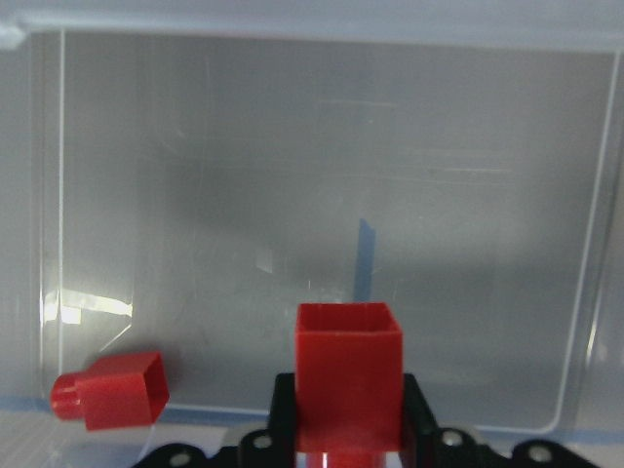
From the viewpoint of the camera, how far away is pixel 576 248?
0.865 feet

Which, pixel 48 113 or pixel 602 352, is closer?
pixel 48 113

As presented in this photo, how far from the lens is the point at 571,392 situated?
0.907 ft

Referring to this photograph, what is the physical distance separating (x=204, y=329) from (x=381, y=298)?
0.107m

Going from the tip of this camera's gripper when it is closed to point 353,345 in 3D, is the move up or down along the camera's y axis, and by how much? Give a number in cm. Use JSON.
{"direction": "up", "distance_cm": 2.5}

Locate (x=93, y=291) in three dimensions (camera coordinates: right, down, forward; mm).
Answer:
(-131, 34, 264)

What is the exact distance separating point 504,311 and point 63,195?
0.265 m

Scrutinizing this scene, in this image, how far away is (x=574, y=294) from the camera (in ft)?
0.878

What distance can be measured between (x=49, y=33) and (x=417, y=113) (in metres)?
0.207

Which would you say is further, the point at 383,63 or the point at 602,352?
the point at 602,352

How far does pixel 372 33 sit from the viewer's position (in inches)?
9.70

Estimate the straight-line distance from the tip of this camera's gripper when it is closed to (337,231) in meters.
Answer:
0.117

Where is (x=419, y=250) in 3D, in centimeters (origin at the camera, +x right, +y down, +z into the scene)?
(6.0, 1.0, 26.3)

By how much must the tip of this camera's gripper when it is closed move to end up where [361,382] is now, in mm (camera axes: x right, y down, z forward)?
(2, -14, -26)

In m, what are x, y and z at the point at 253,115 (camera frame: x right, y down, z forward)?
(-0.035, -0.066, 0.252)

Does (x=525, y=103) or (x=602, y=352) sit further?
(x=602, y=352)

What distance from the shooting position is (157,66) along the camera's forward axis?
0.248 meters

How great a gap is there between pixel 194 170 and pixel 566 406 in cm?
26.6

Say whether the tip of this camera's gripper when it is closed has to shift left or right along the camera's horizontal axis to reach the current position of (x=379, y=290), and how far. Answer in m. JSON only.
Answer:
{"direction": "right", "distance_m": 0.026}

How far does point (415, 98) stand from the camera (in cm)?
25.1

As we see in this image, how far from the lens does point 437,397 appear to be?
0.904ft

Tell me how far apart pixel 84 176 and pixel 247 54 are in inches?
4.53

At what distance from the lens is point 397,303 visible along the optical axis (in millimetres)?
267

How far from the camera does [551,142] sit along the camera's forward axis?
0.255 meters

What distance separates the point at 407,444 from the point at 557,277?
180 mm
